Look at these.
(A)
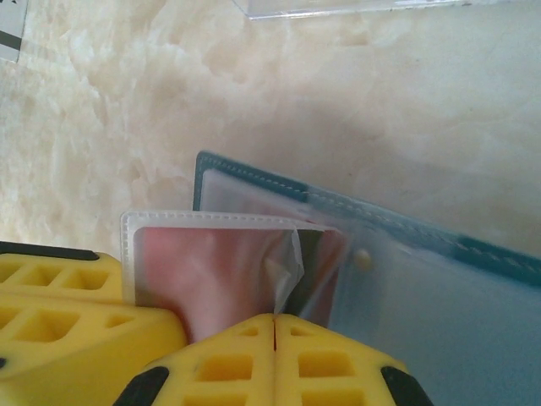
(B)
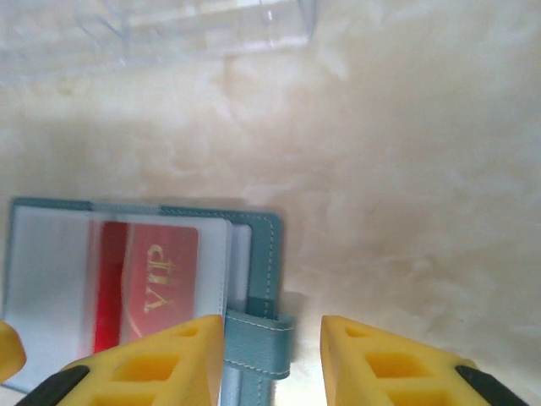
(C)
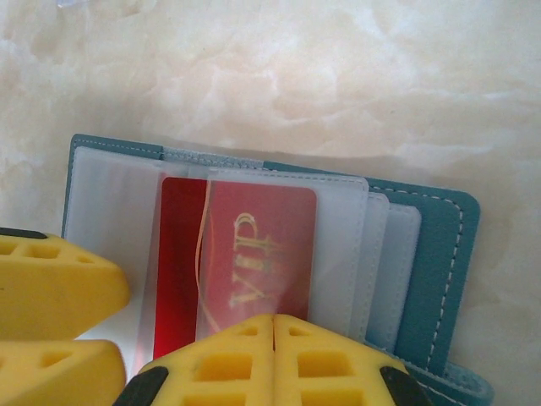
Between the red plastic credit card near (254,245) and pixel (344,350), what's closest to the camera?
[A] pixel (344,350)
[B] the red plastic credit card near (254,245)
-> A
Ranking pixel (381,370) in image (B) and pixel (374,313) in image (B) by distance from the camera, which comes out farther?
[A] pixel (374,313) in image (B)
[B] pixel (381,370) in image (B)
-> A
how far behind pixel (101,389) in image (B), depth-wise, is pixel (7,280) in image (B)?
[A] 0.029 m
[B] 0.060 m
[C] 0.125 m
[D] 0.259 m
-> C
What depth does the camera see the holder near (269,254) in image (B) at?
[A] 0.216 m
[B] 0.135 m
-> B
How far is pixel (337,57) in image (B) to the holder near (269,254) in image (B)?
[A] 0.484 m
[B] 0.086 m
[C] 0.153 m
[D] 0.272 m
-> B
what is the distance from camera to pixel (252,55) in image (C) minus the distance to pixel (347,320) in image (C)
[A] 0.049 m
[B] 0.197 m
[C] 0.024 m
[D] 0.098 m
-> C
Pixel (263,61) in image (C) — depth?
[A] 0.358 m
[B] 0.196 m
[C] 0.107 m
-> C
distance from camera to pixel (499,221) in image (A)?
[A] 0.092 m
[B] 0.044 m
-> A
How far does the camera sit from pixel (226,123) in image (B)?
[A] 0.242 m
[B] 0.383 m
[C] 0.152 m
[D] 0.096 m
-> C
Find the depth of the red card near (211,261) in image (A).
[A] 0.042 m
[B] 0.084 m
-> B
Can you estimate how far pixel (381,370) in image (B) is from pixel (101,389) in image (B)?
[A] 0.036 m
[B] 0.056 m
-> B
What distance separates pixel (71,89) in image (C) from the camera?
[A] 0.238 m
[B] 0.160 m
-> B
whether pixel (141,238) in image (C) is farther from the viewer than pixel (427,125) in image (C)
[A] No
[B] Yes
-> B
